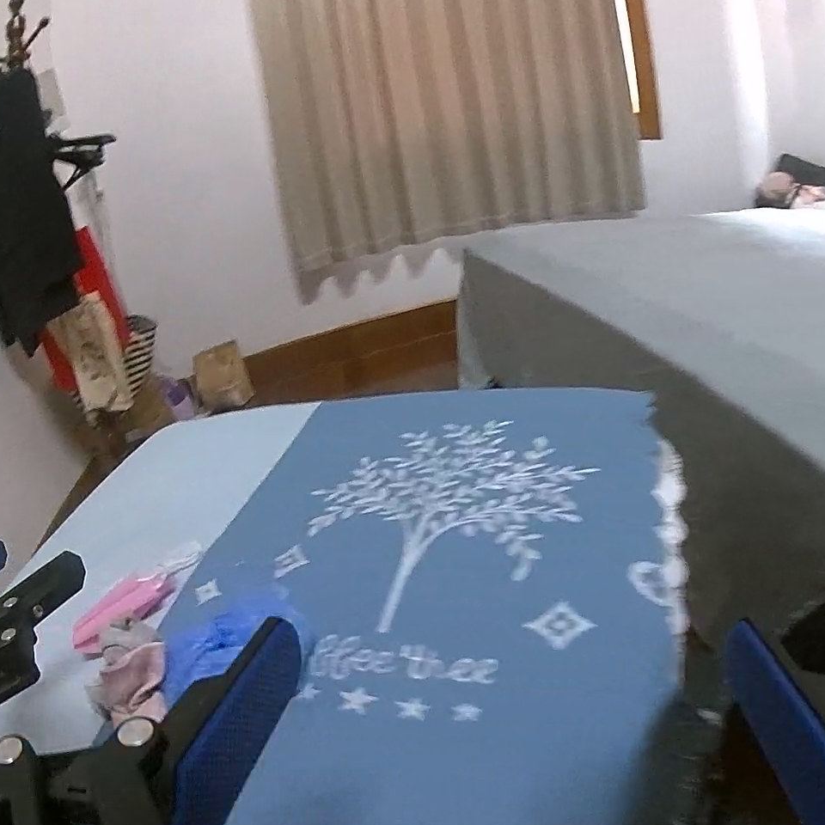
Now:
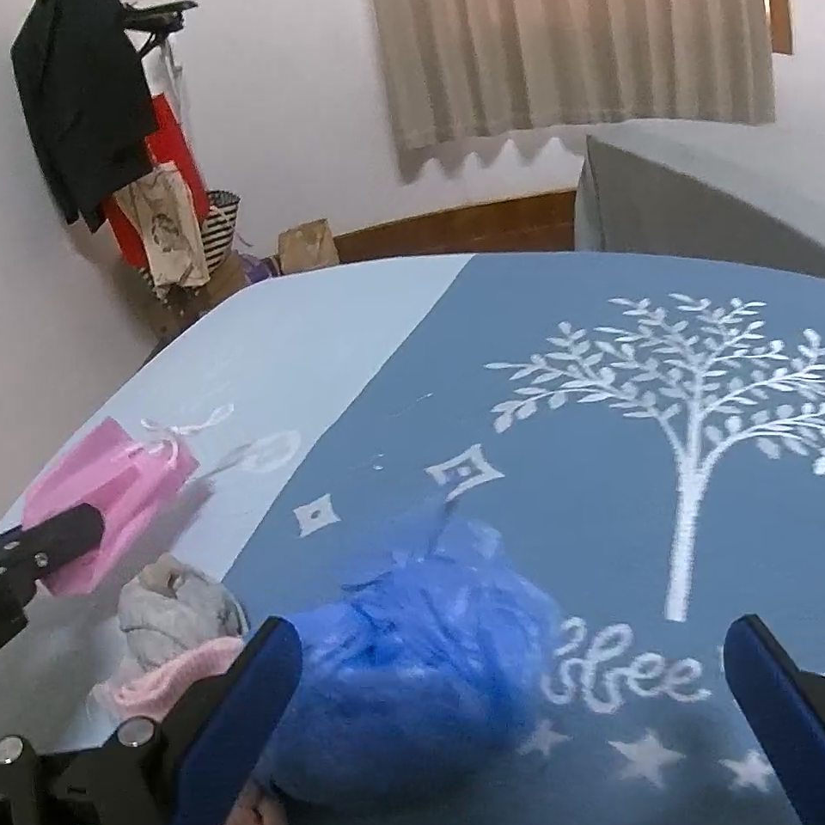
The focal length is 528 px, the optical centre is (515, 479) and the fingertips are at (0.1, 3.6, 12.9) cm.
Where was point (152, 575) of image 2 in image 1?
[116, 620]
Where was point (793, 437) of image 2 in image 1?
[488, 521]
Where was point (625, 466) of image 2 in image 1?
[376, 550]
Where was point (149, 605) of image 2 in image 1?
[116, 634]
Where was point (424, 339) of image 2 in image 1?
[277, 476]
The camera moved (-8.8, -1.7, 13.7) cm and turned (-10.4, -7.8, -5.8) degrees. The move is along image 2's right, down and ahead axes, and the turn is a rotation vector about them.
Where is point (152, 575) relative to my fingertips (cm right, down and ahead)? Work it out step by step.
Match in image 1: (116, 620)
Lens distortion: too large to triangulate
Depth by eye ≈ 14.1 cm
Right of the camera ≈ -11.9 cm
Down from the camera ≈ 3.1 cm
From the fingertips = (right, down, depth) − fingertips = (-11.9, 3.1, 14.1) − (0.1, 3.6, 12.9) = (-12.0, -0.5, 1.2) cm
Between the fingers? no
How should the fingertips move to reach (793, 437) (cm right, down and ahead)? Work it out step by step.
Match in image 1: (488, 521)
Lens distortion: too large to triangulate
Depth by eye ≈ 20.1 cm
Right of the camera ≈ 11.8 cm
Down from the camera ≈ -1.8 cm
From the fingertips = (right, down, depth) − fingertips = (11.8, -1.8, 20.1) − (0.1, 3.6, 12.9) = (11.7, -5.4, 7.2) cm
Between the fingers? no
